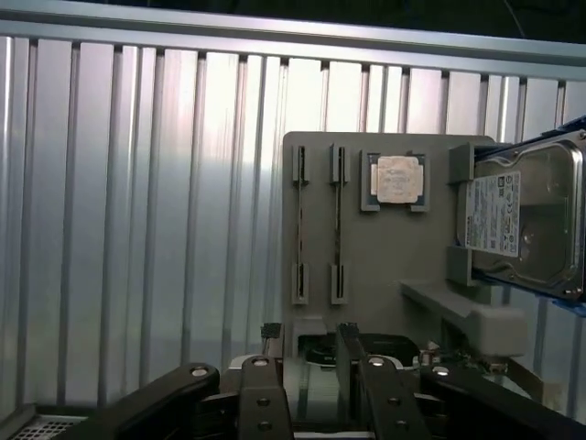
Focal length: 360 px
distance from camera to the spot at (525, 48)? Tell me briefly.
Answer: 35.0 centimeters, roughly.
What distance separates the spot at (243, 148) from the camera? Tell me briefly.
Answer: Roughly 34.4 centimeters.
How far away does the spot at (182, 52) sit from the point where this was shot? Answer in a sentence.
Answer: The depth is 34.0 centimeters.
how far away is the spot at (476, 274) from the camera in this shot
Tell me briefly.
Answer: 31.1 centimeters or so.
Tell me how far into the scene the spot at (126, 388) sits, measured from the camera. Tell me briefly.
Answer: Around 34.3 centimeters.
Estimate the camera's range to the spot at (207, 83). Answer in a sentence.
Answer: It's about 34.2 centimeters away.
